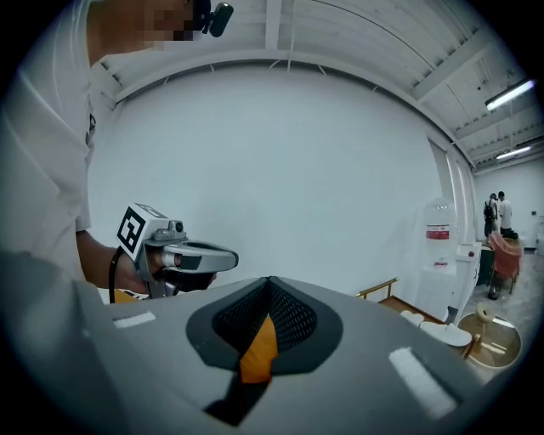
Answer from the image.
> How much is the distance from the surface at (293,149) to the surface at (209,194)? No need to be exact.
60 centimeters.
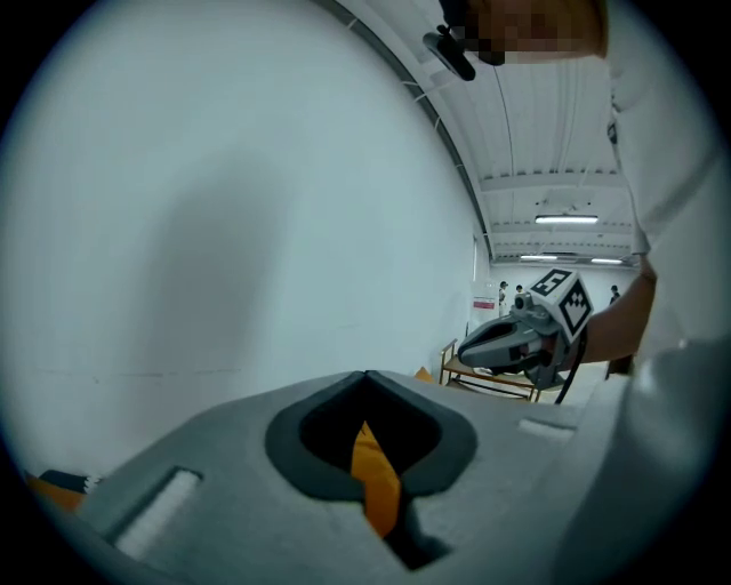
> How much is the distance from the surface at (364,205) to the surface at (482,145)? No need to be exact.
199 centimeters.
